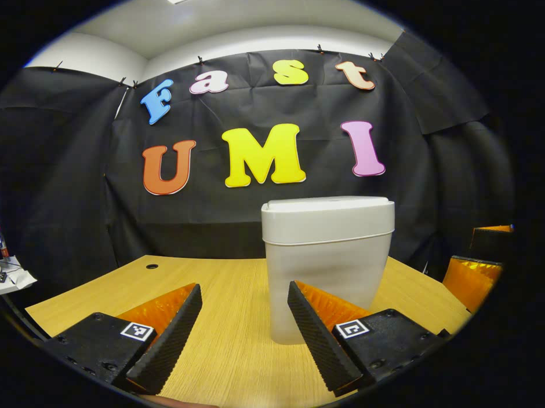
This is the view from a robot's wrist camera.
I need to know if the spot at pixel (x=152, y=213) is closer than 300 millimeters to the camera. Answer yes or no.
No.

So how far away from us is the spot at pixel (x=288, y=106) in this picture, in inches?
29.6 inches.

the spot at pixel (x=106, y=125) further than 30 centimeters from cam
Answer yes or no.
Yes.

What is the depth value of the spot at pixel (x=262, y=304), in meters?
0.383 meters.

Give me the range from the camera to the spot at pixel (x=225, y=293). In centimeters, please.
42.7 centimeters.

